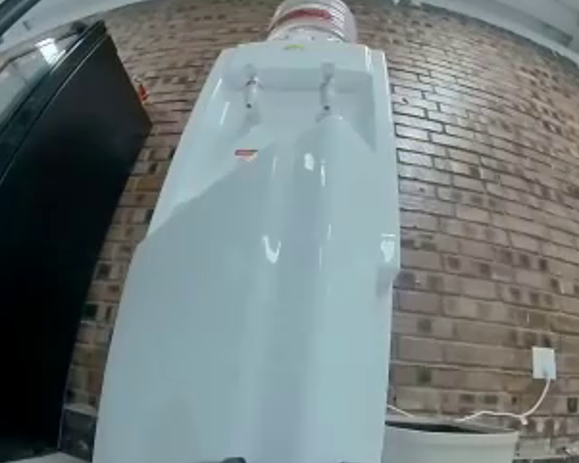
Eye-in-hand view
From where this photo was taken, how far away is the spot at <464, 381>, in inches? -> 22.7 inches
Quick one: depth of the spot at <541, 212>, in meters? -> 0.843 meters
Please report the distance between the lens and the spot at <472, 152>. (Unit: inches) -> 37.5 inches
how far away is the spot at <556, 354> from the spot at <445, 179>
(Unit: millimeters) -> 623 millimeters
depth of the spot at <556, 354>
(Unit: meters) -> 0.602 meters
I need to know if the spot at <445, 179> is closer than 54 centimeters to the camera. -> No
